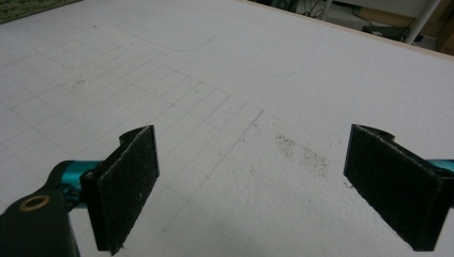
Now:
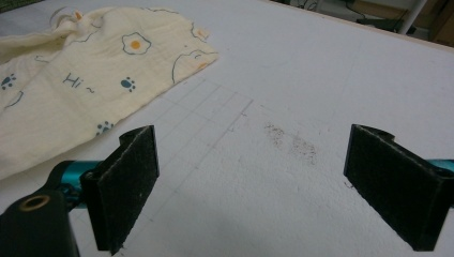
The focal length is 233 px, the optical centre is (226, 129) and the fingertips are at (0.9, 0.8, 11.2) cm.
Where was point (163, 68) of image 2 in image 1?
[173, 75]
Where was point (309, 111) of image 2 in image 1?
[320, 123]
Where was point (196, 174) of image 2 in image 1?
[208, 184]
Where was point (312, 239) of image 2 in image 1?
[324, 253]
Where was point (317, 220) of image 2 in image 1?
[329, 234]
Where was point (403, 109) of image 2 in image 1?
[414, 121]
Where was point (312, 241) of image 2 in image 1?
[324, 256]
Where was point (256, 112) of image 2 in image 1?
[267, 123]
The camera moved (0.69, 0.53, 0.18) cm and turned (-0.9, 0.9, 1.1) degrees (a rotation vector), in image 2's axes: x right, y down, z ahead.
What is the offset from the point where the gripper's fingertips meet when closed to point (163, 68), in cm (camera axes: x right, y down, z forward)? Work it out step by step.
In image 1: (173, 75)
Lens distortion: small
With the camera's turn undone = (173, 75) rotated by (0.9, -0.9, -1.1) degrees = (168, 72)
Parallax in x = 168 - 163 = 5 px, too small to triangulate
Estimated depth: about 25.4 cm
Right of the camera = (x - centre x) * depth / focal length = (163 - 226) * 25.4 / 233 = -6.9 cm
Down from the camera = (y - centre y) * depth / focal length = (68 - 129) * 25.4 / 233 = -6.6 cm
Offset = (right, down, depth) - fingertips = (-6.9, -6.6, 25.4) - (0.9, 0.8, 11.2) = (-7.8, -7.4, 14.2) cm
Between the fingers? no
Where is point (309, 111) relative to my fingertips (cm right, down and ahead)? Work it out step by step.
In image 1: (320, 123)
Lens distortion: small
With the camera's turn undone = (320, 123) rotated by (0.9, -0.9, -1.1) degrees = (316, 118)
Parallax in x = 316 - 309 = 7 px, too small to triangulate
Estimated depth: about 22.7 cm
Right of the camera = (x - centre x) * depth / focal length = (309 - 226) * 22.7 / 233 = 8.1 cm
Down from the camera = (y - centre y) * depth / focal length = (111 - 129) * 22.7 / 233 = -1.8 cm
Offset = (right, down, depth) - fingertips = (8.1, -1.8, 22.7) - (0.9, 0.8, 11.2) = (7.2, -2.6, 11.5) cm
Between the fingers? no
